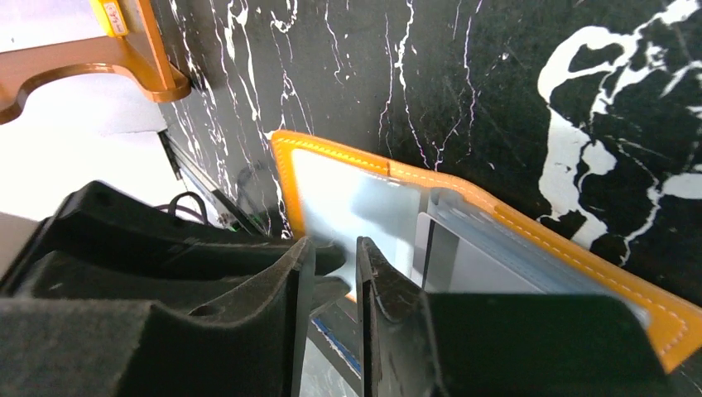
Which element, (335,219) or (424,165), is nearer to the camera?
(424,165)

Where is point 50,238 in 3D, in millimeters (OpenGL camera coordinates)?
(-120, -15, -142)

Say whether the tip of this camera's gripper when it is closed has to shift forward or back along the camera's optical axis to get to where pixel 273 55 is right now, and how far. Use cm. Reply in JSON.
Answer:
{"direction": "forward", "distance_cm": 4.8}

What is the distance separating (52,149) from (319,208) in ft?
1.822

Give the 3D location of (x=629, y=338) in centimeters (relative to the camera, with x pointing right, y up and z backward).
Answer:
(2.5, -1.2, -3.1)

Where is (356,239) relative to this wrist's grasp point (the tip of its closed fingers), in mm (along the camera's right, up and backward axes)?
(10, 0, -18)

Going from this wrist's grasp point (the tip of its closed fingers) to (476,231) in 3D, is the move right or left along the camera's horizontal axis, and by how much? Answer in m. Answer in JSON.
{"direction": "right", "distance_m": 0.047}

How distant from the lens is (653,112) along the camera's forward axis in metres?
0.077

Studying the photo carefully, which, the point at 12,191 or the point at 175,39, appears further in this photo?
the point at 12,191

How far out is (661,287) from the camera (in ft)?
0.296

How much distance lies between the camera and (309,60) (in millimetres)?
172

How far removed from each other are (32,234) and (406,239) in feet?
0.506

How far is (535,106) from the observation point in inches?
3.80

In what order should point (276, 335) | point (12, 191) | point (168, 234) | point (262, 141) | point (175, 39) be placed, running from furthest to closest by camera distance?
point (12, 191), point (175, 39), point (262, 141), point (168, 234), point (276, 335)

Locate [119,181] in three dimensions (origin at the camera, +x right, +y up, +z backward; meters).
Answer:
(-0.393, 0.035, -0.602)

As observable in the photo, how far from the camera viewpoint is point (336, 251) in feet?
0.590

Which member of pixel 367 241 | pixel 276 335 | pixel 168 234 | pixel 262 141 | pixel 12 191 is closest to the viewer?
pixel 276 335

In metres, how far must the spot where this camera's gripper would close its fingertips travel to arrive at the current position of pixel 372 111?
0.058

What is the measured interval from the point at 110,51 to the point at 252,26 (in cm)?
29.1

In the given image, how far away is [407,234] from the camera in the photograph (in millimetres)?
140

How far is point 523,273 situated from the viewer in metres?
0.104

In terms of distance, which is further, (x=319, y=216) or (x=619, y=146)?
(x=319, y=216)

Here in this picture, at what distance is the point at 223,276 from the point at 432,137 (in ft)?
0.387

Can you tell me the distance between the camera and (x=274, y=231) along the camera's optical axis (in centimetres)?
33.7

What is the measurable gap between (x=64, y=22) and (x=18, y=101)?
0.233 metres

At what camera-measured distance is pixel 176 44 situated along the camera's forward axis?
335 mm

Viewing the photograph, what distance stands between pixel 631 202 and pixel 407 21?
0.084 m
